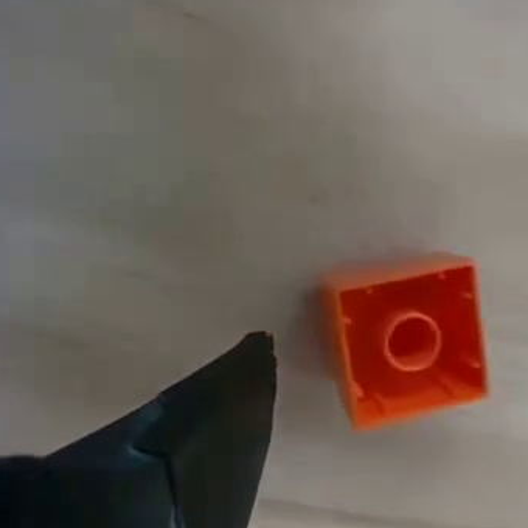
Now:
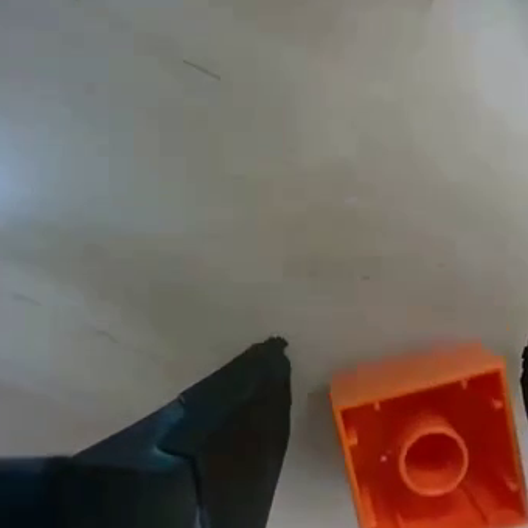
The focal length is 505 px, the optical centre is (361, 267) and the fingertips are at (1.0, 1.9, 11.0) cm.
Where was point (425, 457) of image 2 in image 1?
[406, 340]
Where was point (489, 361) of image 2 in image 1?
[460, 259]
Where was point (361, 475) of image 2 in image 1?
[352, 352]
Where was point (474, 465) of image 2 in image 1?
[445, 346]
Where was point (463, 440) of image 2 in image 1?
[437, 324]
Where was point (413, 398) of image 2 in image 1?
[398, 285]
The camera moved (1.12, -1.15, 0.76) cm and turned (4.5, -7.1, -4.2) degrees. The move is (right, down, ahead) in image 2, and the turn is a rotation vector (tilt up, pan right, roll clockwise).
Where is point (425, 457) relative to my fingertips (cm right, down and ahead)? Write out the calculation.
Same point in image 1: (406, 340)
Lens distortion: small
Without the rotation = (406, 340) rotated by (-4.5, 7.1, 4.2) degrees = (464, 388)
Shift in y = 388 - 457 = -69 px
Pixels from centre = 388 - 267 = 121 px
Depth = (focal length * move down - pixels from centre * move ahead) / shift = (505 * (-1.15) - 121 * 0.76) / (-69) = (-580.75 - 91.96) / (-69) = -672.71 / (-69) = 9.7 cm
Right of the camera = (x - centre x) * depth / focal length = (425 - 361) * 9.7 / 505 = 1.2 cm
Down from the camera = (y - centre y) * depth / focal length = (457 - 267) * 9.7 / 505 = 3.6 cm
From the fingertips = (right, down, depth) - fingertips = (1.2, 3.6, 9.7) - (1.0, 1.9, 11.0) = (0.2, 1.7, -1.3) cm
Between the fingers? maybe
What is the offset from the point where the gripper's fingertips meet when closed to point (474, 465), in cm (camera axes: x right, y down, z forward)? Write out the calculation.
Same point in image 1: (445, 346)
Lens distortion: small
Without the rotation = (445, 346) rotated by (-4.5, 7.1, 4.2) degrees = (505, 399)
Shift in y = 399 - 465 = -66 px
Pixels from centre = 399 - 267 = 132 px
Depth = (focal length * move down - pixels from centre * move ahead) / shift = (505 * (-1.15) - 132 * 0.76) / (-66) = (-580.75 - 100.32) / (-66) = -681.07 / (-66) = 10.3 cm
Right of the camera = (x - centre x) * depth / focal length = (474 - 361) * 10.3 / 505 = 2.3 cm
Down from the camera = (y - centre y) * depth / focal length = (465 - 267) * 10.3 / 505 = 4.0 cm
From the fingertips = (right, down, depth) - fingertips = (2.3, 4.0, 10.3) - (1.0, 1.9, 11.0) = (1.3, 2.1, -0.7) cm
Between the fingers? no
